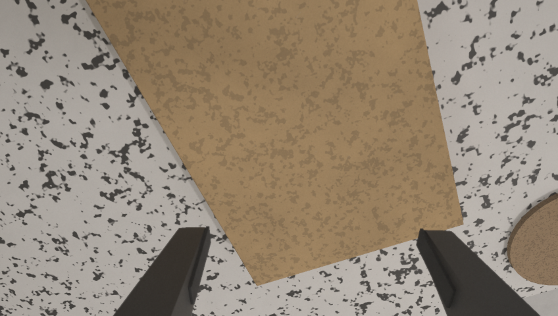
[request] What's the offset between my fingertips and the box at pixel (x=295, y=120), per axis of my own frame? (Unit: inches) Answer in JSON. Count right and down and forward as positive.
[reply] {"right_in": -0.1, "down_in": -0.1, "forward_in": 3.5}
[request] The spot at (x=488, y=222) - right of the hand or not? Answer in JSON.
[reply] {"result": true}
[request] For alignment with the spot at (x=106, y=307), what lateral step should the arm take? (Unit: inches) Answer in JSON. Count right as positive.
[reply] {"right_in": -5.9}
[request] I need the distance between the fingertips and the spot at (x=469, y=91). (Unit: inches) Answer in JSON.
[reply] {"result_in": 6.0}
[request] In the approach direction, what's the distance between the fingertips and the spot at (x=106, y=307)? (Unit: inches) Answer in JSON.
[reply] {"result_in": 4.4}
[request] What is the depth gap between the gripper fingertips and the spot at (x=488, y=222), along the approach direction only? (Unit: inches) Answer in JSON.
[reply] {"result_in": 4.6}
